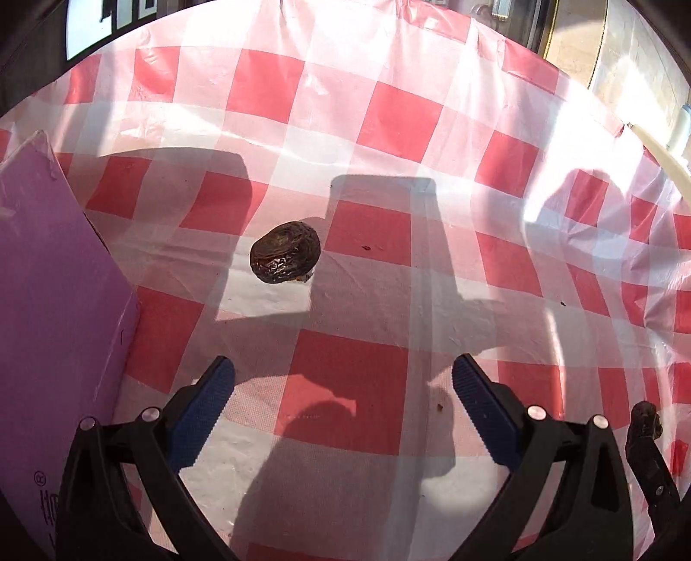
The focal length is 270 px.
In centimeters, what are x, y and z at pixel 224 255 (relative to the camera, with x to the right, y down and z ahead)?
(-7.6, -1.8, 15.6)

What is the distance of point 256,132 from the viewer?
0.178 meters

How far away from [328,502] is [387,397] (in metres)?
0.057

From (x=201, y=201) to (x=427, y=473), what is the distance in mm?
229

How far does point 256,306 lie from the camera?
138 millimetres

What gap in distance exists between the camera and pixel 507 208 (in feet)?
0.682

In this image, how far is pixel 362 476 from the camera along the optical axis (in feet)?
0.304

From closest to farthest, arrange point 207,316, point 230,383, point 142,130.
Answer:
1. point 230,383
2. point 207,316
3. point 142,130

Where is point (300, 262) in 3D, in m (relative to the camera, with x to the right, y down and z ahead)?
(-0.022, -0.011, 0.130)

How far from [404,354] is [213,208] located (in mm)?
167

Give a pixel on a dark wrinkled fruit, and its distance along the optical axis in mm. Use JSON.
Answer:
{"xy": [285, 258], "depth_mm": 127}

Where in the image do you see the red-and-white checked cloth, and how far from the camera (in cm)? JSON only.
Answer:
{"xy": [389, 108], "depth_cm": 16.5}

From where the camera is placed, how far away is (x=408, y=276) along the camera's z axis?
6.31 inches

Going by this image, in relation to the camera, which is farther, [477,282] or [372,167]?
[372,167]

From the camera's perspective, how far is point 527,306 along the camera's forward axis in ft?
0.513

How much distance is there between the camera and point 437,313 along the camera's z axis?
14.6 centimetres

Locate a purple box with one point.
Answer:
(52, 324)

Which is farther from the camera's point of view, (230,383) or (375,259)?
(375,259)

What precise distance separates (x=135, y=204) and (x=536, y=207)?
367 mm

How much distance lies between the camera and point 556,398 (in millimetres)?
116
